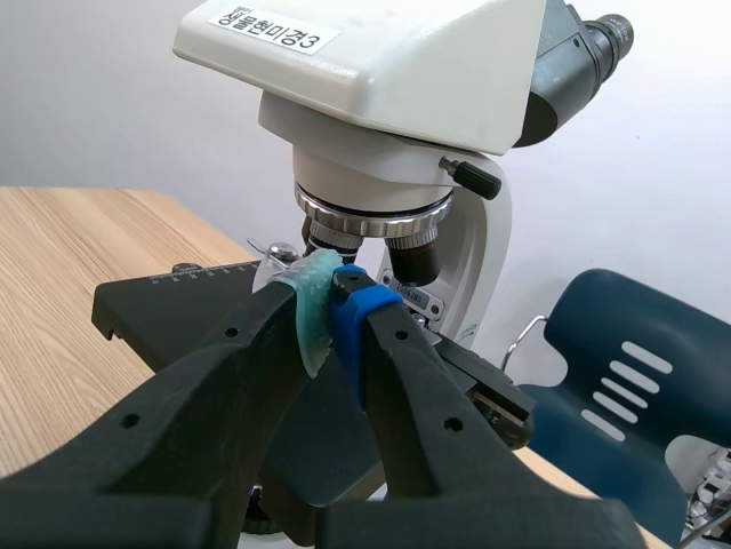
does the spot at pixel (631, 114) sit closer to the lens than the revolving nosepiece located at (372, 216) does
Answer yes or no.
No
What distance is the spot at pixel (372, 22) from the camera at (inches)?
4.7 in
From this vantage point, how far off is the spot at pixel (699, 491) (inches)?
55.3 in
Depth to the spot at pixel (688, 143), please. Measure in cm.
100.3 cm
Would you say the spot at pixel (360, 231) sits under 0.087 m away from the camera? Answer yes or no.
No
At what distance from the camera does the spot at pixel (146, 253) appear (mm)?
599 mm
